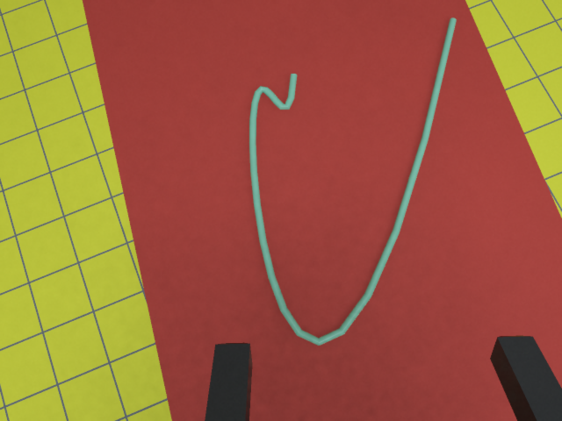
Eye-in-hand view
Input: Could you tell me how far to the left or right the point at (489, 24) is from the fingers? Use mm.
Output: right by 93
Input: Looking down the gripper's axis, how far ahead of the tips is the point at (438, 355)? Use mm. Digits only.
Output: 56
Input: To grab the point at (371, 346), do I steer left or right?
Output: right
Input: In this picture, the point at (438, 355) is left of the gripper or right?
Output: right
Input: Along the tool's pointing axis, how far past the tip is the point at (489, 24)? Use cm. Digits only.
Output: 19.1
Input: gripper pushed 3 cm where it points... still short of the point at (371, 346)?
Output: Yep.
